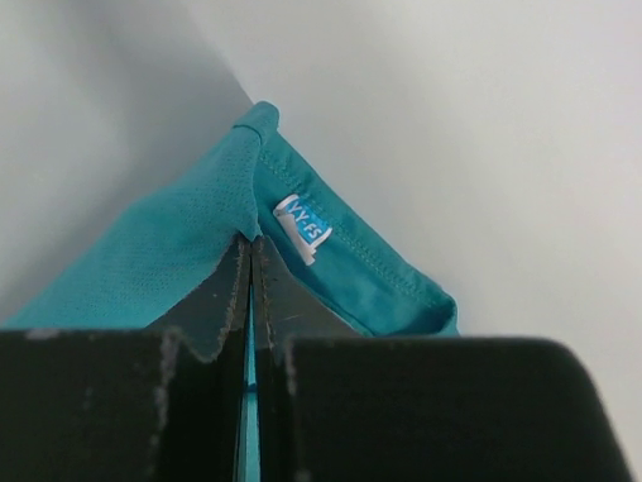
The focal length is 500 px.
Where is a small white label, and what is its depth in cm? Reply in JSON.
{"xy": [301, 228], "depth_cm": 20.6}
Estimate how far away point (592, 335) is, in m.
0.26
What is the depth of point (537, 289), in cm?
24.4
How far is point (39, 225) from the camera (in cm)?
22.0
